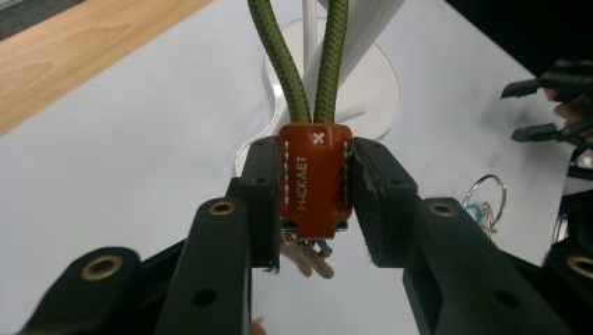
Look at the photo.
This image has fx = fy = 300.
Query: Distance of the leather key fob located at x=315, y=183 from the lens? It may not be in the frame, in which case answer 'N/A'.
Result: Approximately 0.093 m.
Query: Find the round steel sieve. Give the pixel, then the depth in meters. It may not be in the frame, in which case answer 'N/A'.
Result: N/A
